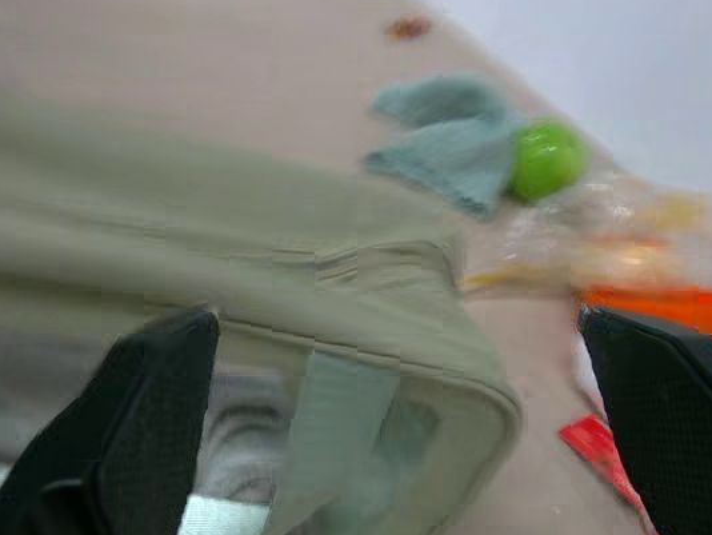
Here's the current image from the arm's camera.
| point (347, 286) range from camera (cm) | 19 |
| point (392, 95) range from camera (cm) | 54 |
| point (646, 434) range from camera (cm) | 8 |
